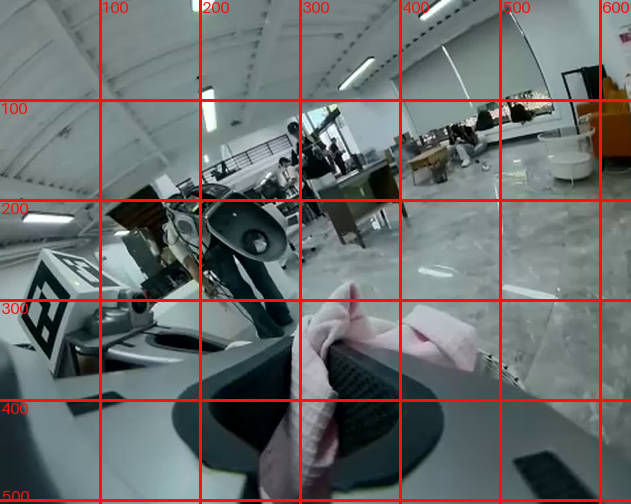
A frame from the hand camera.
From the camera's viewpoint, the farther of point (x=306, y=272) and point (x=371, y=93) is point (x=371, y=93).
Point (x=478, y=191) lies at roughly 1.84 metres from the camera.
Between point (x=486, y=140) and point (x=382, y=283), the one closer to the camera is point (x=382, y=283).
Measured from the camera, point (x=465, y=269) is 1.08 metres away.
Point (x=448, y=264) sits 1.21 metres from the camera.
